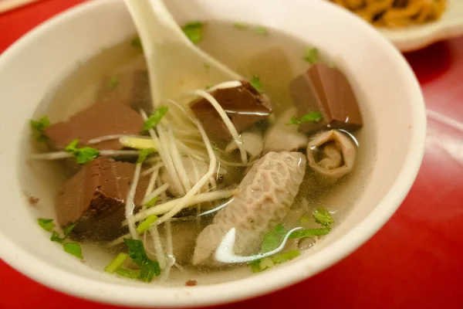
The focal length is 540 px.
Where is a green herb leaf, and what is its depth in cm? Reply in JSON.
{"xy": [142, 260], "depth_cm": 17.0}
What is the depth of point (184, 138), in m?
0.21
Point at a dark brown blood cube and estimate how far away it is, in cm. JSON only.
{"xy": [96, 126], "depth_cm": 19.9}
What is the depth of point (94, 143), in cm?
19.6
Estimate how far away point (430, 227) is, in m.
0.20
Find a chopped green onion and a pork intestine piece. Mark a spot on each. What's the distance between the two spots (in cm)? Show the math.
Chopped green onion: pixel (309, 232), depth ≈ 17.1 cm
Pork intestine piece: pixel (255, 205), depth ≈ 17.3 cm
Gap across the image ≈ 1.9 cm
Depth gap = 17.3 − 17.1 = 0.2 cm
Straight-line distance = √(gap across the image² + depth gap²) = √(1.9² + 0.2²) = 1.9 cm
